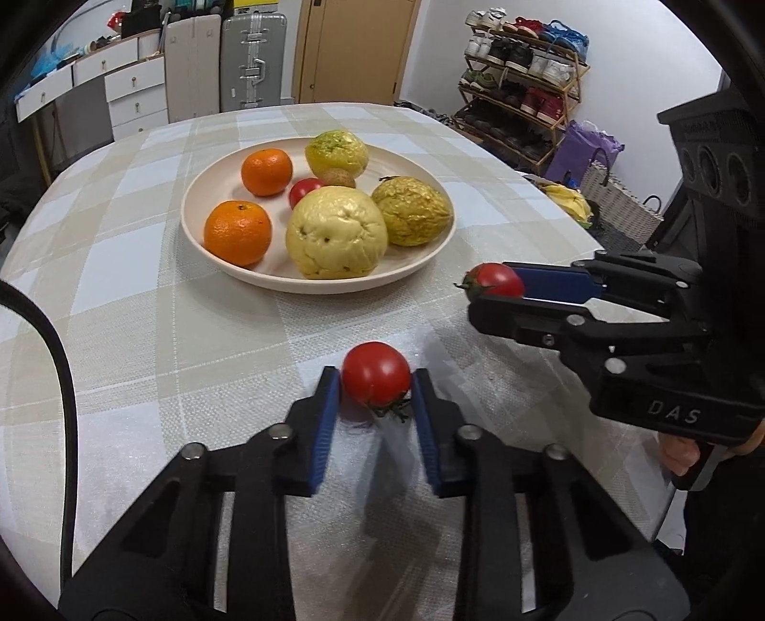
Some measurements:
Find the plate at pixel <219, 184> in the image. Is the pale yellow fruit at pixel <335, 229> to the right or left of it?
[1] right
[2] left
[1] right
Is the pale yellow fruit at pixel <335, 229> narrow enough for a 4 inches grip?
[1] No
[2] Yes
[2] Yes
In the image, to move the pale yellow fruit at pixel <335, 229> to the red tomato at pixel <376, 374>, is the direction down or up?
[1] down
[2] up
[1] down
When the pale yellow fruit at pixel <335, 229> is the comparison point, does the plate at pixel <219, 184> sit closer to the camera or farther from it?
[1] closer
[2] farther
[2] farther
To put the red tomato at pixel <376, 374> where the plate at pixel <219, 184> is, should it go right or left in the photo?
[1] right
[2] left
[2] left
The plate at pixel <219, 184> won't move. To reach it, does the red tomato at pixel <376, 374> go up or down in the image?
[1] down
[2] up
[2] up
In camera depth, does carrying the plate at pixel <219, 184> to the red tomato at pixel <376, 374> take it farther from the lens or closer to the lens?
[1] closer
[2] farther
[1] closer
